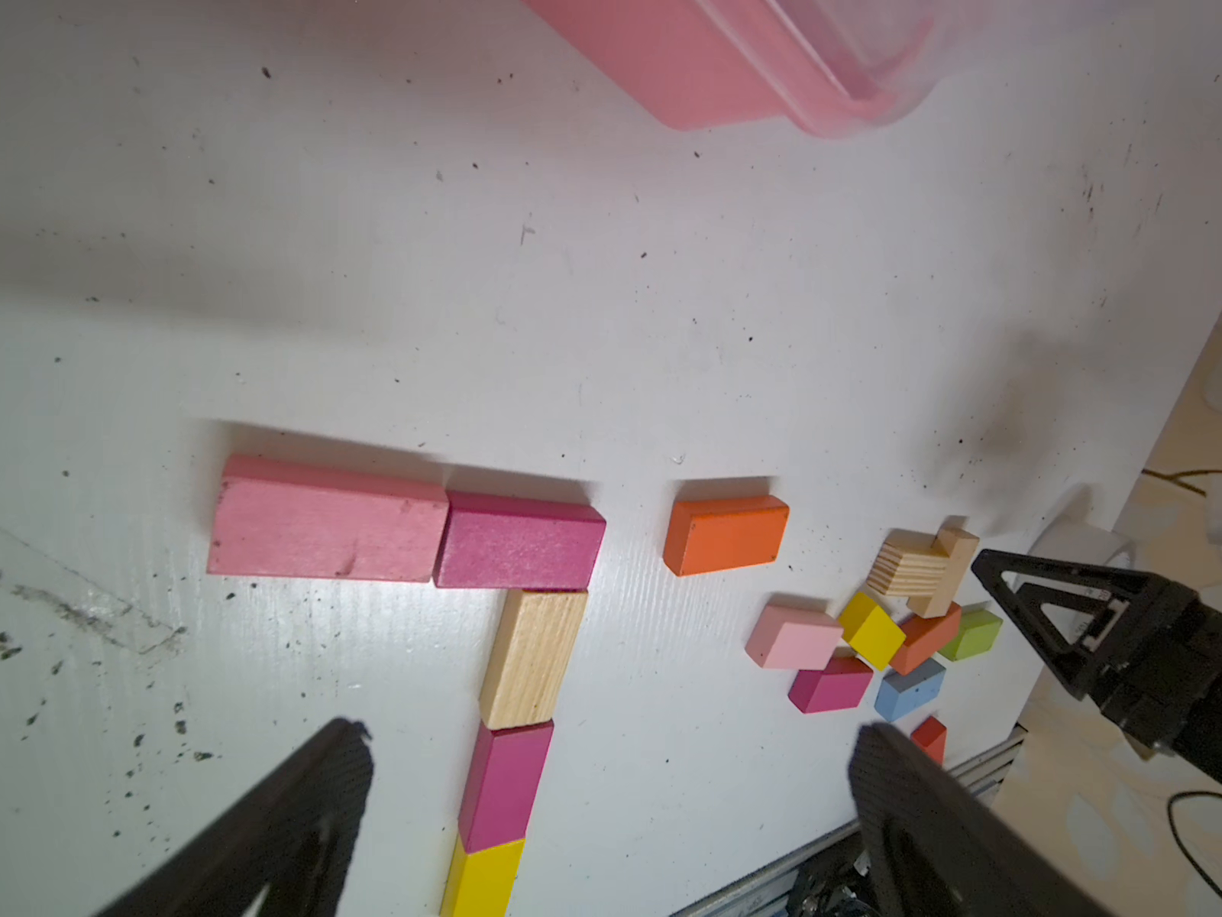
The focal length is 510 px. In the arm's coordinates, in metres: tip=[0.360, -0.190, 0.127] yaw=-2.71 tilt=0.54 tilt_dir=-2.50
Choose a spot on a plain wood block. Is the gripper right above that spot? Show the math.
Plain wood block: at (537, 632)
Where the gripper would land: (471, 527)
Error right in the image: about 0.021 m
Error up in the image: about -0.050 m
Image right, in the arm's axes = (cos(yaw), sin(yaw)) = (cos(-2.71), sin(-2.71)) = (-0.908, -0.418)
Image up, in the arm's axes = (-sin(yaw), cos(yaw)) = (0.418, -0.908)
Move = error right * image right + error up * image up = 0.021 * (-0.908, -0.418) + (-0.050) * (0.418, -0.908) = (-0.040, 0.037) m
Goal = tip + move = (0.360, -0.190) + (-0.040, 0.037) = (0.320, -0.153) m
Length of the move = sqrt((-0.040)^2 + 0.037^2) = 0.054 m
Lined up (within 0.02 m)? 0.054 >= 0.02, so no
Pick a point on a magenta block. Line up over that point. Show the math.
Magenta block: at (506, 766)
Where the gripper would land: (471, 527)
Error right in the image: about 0.004 m
Error up in the image: about -0.111 m
Image right, in the arm's axes = (cos(yaw), sin(yaw)) = (cos(-2.71), sin(-2.71)) = (-0.908, -0.418)
Image up, in the arm's axes = (-sin(yaw), cos(yaw)) = (0.418, -0.908)
Move = error right * image right + error up * image up = 0.004 * (-0.908, -0.418) + (-0.111) * (0.418, -0.908) = (-0.050, 0.099) m
Goal = tip + move = (0.360, -0.190) + (-0.050, 0.099) = (0.310, -0.091) m
Length of the move = sqrt((-0.050)^2 + 0.099^2) = 0.111 m
Lined up already (within 0.02 m)? 0.111 >= 0.02, so no
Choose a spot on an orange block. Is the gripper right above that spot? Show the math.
Orange block: at (720, 533)
Where the gripper would land: (471, 527)
Error right in the image: about 0.108 m
Error up in the image: about -0.031 m
Image right, in the arm's axes = (cos(yaw), sin(yaw)) = (cos(-2.71), sin(-2.71)) = (-0.908, -0.418)
Image up, in the arm's axes = (-sin(yaw), cos(yaw)) = (0.418, -0.908)
Move = error right * image right + error up * image up = 0.108 * (-0.908, -0.418) + (-0.031) * (0.418, -0.908) = (-0.111, -0.017) m
Goal = tip + move = (0.360, -0.190) + (-0.111, -0.017) = (0.249, -0.207) m
Length of the move = sqrt((-0.111)^2 + (-0.017)^2) = 0.112 m
Lined up (within 0.02 m)? 0.112 >= 0.02, so no
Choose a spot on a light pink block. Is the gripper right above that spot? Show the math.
Light pink block: at (796, 638)
Where the gripper would land: (471, 527)
Error right in the image: about 0.172 m
Error up in the image: about -0.111 m
Image right, in the arm's axes = (cos(yaw), sin(yaw)) = (cos(-2.71), sin(-2.71)) = (-0.908, -0.418)
Image up, in the arm's axes = (-sin(yaw), cos(yaw)) = (0.418, -0.908)
Move = error right * image right + error up * image up = 0.172 * (-0.908, -0.418) + (-0.111) * (0.418, -0.908) = (-0.203, 0.029) m
Goal = tip + move = (0.360, -0.190) + (-0.203, 0.029) = (0.157, -0.161) m
Length of the move = sqrt((-0.203)^2 + 0.029^2) = 0.205 m
Lined up (within 0.02 m)? 0.205 >= 0.02, so no
